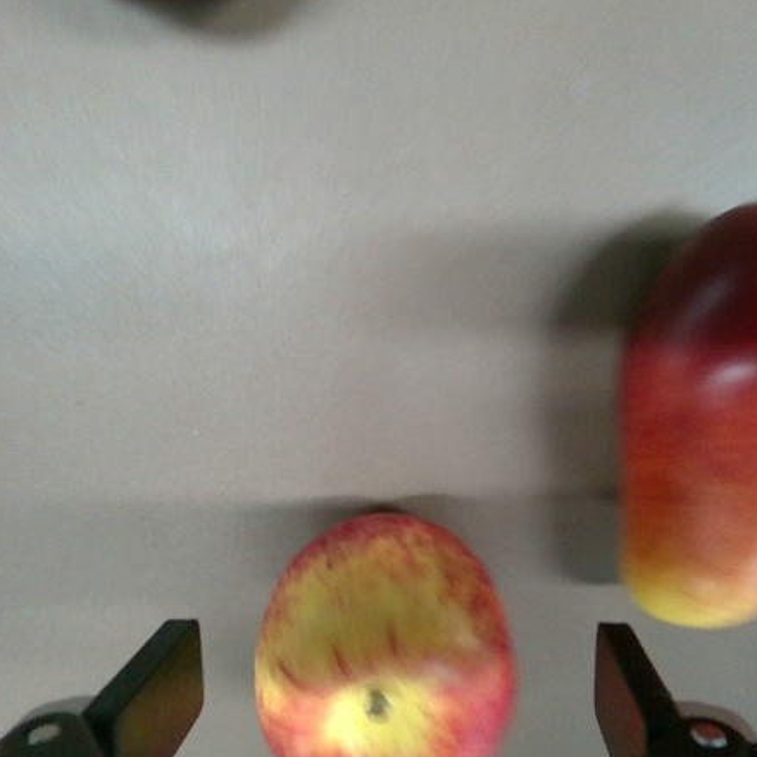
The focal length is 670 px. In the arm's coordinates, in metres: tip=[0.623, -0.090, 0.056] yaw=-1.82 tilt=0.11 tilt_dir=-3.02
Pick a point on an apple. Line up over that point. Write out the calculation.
Apple: pixel (385, 657)
Where the gripper would land: (398, 658)
Error right in the image ≈ -0.003 m
Error up in the image ≈ 0.002 m
Image right, in the arm's axes = (cos(yaw), sin(yaw)) = (cos(-1.82), sin(-1.82)) = (-0.247, -0.969)
Image up, in the arm's axes = (-sin(yaw), cos(yaw)) = (0.969, -0.247)
Move = error right · image right + error up · image up = -0.003 · (-0.247, -0.969) + 0.002 · (0.969, -0.247) = (0.003, 0.002) m
Target = tip + move = (0.623, -0.090) + (0.003, 0.002) = (0.626, -0.088) m
Length of the move = √(0.003² + 0.002²) = 0.004 m
Lined up to begin with (within 0.02 m)? 0.004 < 0.02, so yes
